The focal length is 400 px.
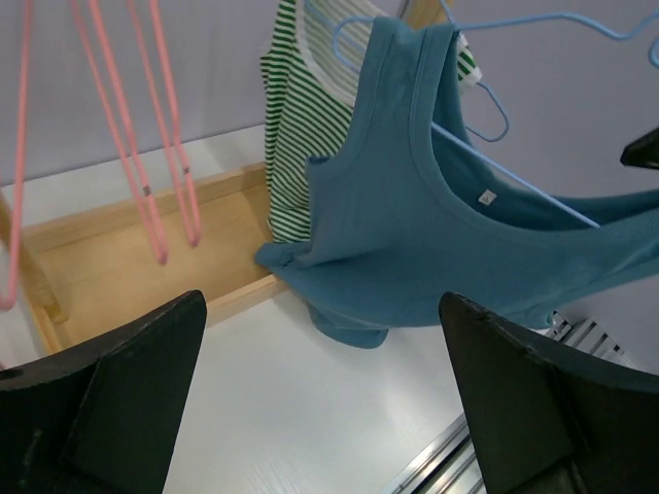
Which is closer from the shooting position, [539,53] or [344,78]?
[344,78]

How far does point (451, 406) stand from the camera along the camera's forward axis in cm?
63.7

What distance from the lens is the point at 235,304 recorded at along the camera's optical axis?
59.2 centimetres

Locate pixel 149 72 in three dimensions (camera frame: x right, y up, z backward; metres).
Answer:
(-0.289, 0.284, -0.634)

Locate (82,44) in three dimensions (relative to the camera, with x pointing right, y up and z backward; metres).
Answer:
(-0.348, 0.289, -0.557)

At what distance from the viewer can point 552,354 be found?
0.089 metres

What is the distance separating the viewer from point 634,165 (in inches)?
11.31

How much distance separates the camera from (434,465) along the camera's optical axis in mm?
577

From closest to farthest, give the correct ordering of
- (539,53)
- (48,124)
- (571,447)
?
(571,447)
(48,124)
(539,53)

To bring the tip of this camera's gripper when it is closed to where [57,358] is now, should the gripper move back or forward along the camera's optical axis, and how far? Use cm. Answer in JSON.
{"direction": "back", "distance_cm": 6.4}

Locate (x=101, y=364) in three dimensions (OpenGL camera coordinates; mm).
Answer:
(-47, -23, -81)

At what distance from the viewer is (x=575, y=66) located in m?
0.684

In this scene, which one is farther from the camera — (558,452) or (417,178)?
(417,178)

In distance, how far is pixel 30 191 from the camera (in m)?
0.651

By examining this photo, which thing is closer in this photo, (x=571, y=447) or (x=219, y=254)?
(x=571, y=447)

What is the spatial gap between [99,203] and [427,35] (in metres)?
0.606

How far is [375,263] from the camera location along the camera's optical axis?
0.471m

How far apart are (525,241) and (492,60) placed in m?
0.593

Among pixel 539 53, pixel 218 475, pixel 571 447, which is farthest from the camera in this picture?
pixel 539 53

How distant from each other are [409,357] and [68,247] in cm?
56.5

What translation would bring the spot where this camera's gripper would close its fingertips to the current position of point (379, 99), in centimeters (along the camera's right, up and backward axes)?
(4.3, 14.7, -18.9)

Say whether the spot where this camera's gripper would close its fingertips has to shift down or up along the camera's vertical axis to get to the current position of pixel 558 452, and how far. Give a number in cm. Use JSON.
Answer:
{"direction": "down", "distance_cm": 1.9}

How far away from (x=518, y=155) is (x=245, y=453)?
74.1cm

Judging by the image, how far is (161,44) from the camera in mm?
605

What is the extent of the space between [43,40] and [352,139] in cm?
46.0

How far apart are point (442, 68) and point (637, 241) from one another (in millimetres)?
200

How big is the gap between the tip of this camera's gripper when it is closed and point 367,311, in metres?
0.346
